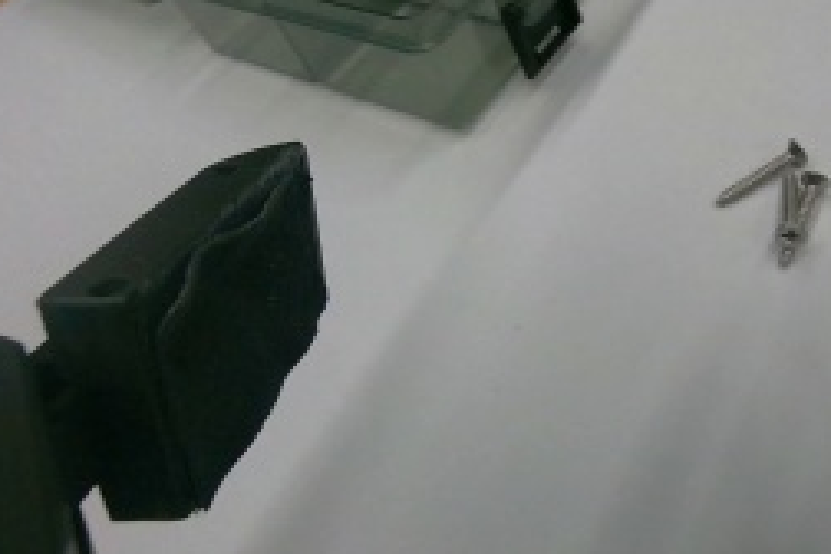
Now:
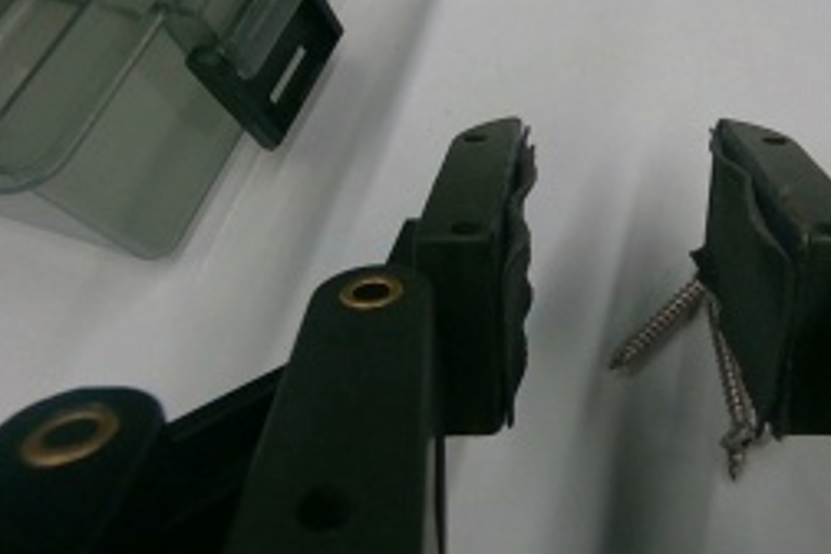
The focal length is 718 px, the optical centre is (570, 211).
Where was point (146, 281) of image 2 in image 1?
[449, 145]
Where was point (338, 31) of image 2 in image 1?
[579, 19]
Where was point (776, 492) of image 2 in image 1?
[809, 280]
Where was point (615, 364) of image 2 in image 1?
[718, 203]
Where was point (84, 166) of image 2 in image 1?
[445, 51]
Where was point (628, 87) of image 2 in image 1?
[756, 62]
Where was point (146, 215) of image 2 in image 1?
[460, 99]
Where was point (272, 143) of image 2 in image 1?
[532, 74]
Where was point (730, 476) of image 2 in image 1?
[780, 267]
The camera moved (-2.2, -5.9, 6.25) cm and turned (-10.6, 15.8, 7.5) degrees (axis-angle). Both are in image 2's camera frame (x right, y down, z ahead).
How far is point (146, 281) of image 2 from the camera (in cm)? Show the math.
Same point in image 1: (449, 145)
Lens distortion: small
Without the rotation = (449, 145) rotated by (10.6, -15.8, -7.5) degrees = (203, 27)
Disparity in y = 27 - 281 = -254 px
Pixels from centre = 27 - 211 = -184 px
Depth = (focal length * move down - pixels from centre * move ahead) / disparity = (718 * (-5.9) - (-184) * 6.25) / (-254) = (-4236.2 - (-1150)) / (-254) = -3086.2 / (-254) = 12.2 cm
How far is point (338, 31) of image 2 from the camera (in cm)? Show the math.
Same point in image 1: (579, 19)
Lens distortion: small
Without the rotation = (579, 19) rotated by (10.6, -15.8, -7.5) degrees = (331, -130)
Disparity in y = -130 - 31 = -161 px
Pixels from centre = -130 - 211 = -341 px
Depth = (focal length * move down - pixels from centre * move ahead) / disparity = (718 * (-5.9) - (-341) * 6.25) / (-161) = (-4236.2 - (-2131.25)) / (-161) = -2104.95 / (-161) = 13.1 cm
